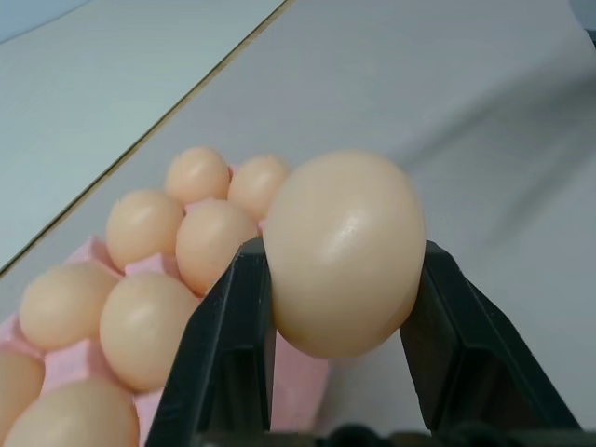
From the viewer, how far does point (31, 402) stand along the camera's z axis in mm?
118

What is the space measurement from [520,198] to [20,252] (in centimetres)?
29.9

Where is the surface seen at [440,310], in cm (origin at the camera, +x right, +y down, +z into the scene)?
(2.6, 1.6, 6.7)

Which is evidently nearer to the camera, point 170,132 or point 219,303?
point 219,303

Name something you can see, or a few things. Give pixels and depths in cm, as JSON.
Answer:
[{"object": "tan-orange egg", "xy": [345, 252], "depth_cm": 6.9}]

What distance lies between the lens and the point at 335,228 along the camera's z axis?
0.071m

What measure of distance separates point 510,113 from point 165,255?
267 mm

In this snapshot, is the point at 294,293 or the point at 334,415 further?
the point at 334,415

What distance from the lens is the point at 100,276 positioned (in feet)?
0.489

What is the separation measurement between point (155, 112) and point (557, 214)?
31.6 cm

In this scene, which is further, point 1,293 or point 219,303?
point 1,293

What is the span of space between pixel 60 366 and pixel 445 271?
0.131m

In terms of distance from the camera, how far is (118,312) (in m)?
0.125

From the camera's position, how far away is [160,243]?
0.543 feet

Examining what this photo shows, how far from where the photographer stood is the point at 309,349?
7.8cm

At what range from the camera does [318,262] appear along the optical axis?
0.230 ft

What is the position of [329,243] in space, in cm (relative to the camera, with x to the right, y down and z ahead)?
(0.6, 0.3, 7.0)

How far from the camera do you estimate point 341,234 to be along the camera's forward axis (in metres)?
0.070
